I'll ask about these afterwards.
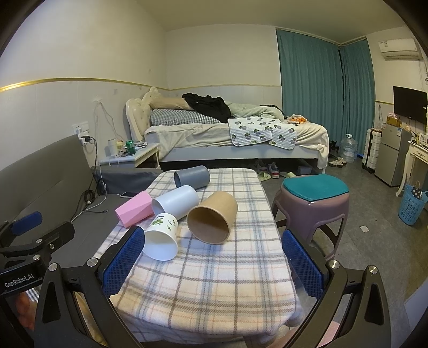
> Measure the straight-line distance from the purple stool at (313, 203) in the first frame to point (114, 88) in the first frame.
1.79 m
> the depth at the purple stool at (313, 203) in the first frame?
0.49 m
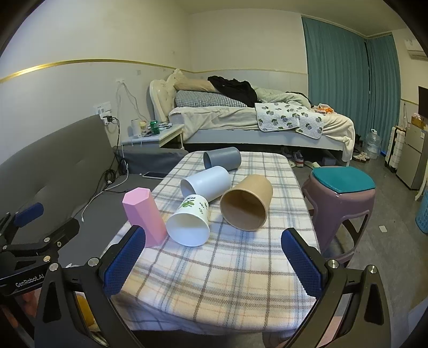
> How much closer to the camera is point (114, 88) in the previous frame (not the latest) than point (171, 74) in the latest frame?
0.62 m
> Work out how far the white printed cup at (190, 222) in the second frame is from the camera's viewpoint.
0.25 m
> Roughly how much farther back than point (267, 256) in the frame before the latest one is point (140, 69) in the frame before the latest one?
1.37 m
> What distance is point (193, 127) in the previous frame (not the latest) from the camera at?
1.58 m
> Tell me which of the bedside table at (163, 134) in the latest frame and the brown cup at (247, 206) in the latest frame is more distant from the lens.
the bedside table
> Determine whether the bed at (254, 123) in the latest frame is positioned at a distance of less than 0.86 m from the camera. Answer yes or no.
no
